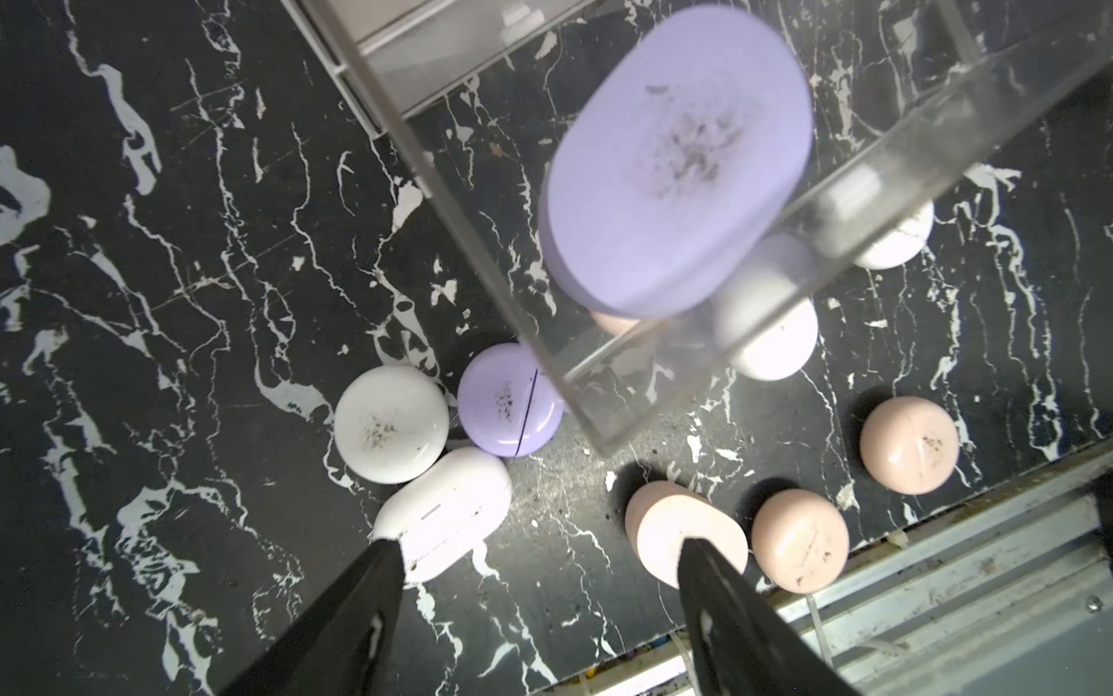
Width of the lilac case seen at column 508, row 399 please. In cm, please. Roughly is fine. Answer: Around 4 centimeters across.
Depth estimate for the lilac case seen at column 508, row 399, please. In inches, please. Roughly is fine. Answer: It's about 7 inches away.
